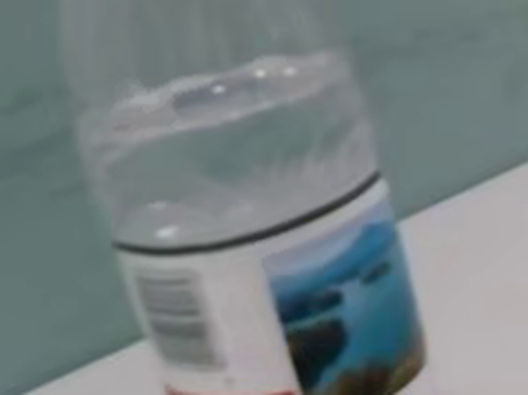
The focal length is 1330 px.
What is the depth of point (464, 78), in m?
0.674
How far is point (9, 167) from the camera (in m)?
0.578
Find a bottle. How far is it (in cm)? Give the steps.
Pixel: (222, 116)
Opposite edges: (124, 271), (383, 185)
Apparent size = sqrt((383 - 124)^2 + (271 - 185)^2) = 273 px
Physical size ≈ 6.1 cm
Depth = focal length * physical size / apparent size = 1330 * 6.1 / 273 = 29.7 cm
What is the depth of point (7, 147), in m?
0.576
